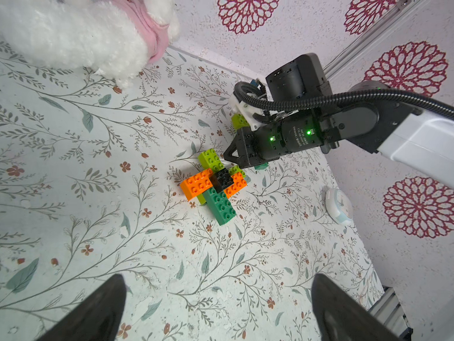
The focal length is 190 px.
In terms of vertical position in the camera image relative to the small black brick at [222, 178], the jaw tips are further down.
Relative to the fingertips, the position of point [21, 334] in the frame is lower.
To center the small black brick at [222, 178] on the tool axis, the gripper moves 0.1 centimetres to the right and 8.0 centimetres down.
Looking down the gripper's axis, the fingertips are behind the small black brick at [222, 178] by 24.7 centimetres.
